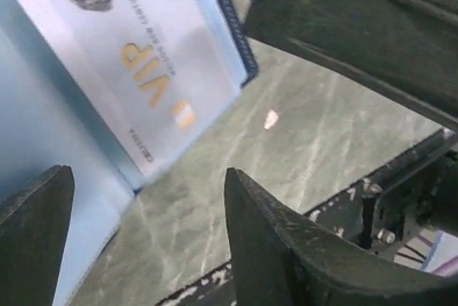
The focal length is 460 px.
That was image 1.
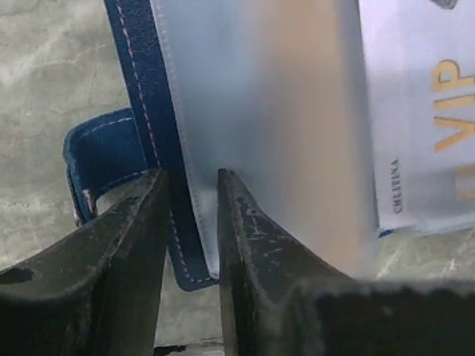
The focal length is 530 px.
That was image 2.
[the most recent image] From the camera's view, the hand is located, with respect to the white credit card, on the left.
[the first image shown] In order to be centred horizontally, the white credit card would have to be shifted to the right.
